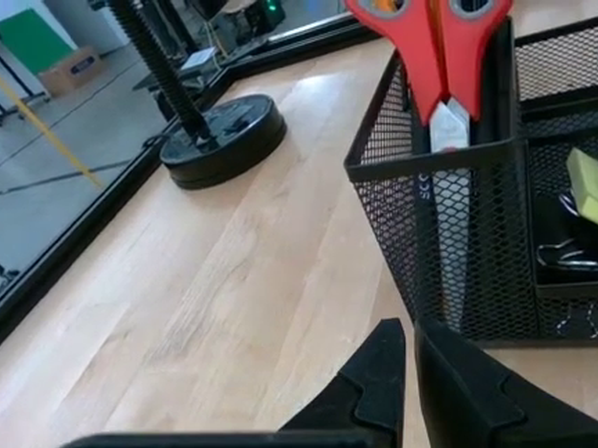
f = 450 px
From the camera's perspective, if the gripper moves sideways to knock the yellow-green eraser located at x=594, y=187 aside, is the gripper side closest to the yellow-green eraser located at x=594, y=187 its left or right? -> right
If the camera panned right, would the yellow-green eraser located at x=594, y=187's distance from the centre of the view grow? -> no
